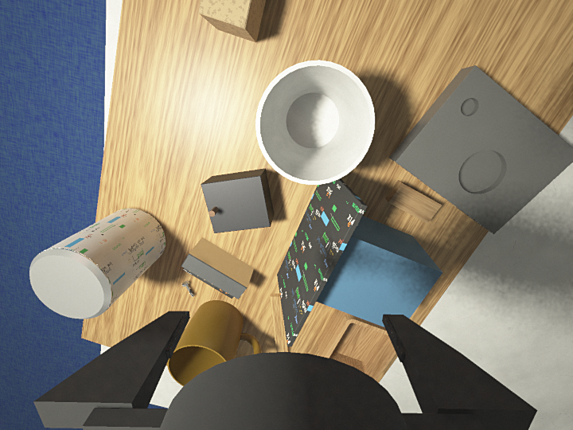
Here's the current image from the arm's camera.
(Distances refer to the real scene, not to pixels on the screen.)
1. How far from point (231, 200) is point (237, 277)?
9 cm
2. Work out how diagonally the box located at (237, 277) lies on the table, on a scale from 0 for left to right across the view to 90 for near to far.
34 deg
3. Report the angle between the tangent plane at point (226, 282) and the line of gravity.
89 deg
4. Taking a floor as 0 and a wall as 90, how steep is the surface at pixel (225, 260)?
90 deg
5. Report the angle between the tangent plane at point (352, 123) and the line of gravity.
8 deg
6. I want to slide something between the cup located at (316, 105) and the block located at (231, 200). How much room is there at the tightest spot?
3 cm
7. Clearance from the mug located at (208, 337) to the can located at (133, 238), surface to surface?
8 cm
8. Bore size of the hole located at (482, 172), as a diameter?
4 cm
